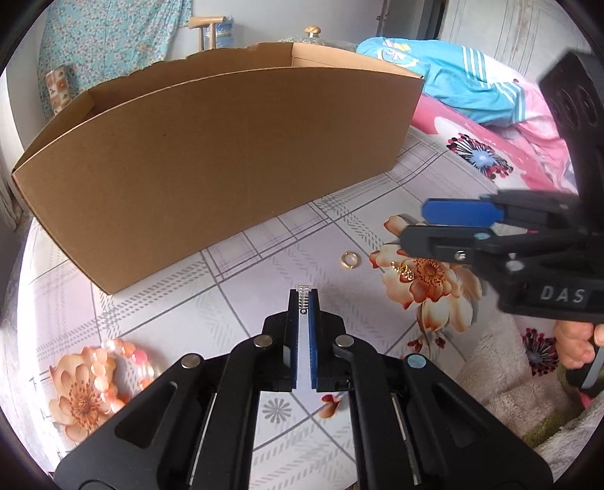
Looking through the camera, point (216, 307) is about 132 mm away.
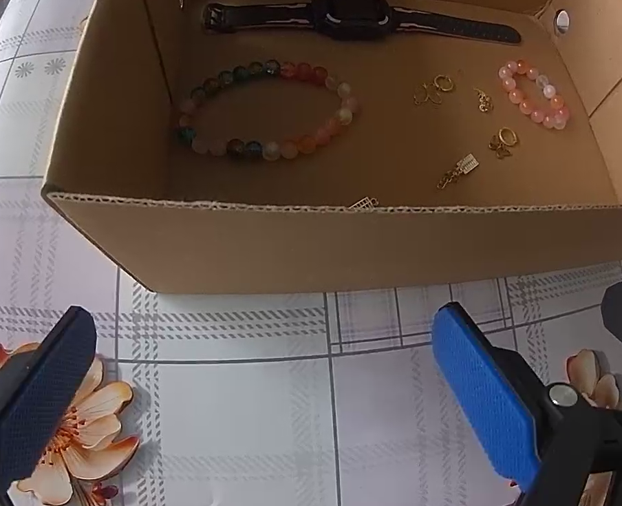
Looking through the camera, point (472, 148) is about 233 mm away.
